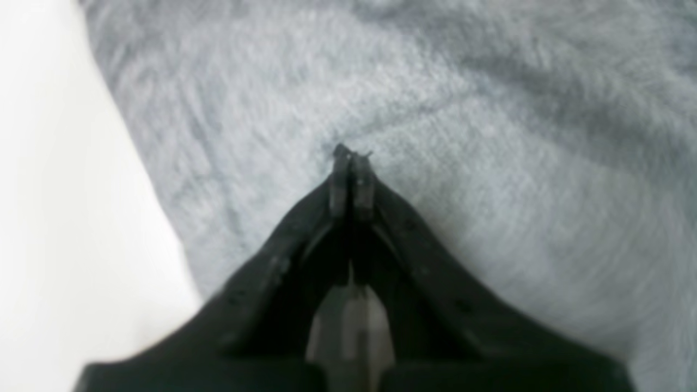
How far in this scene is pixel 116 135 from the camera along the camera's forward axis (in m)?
0.150

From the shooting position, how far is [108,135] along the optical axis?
5.88 inches
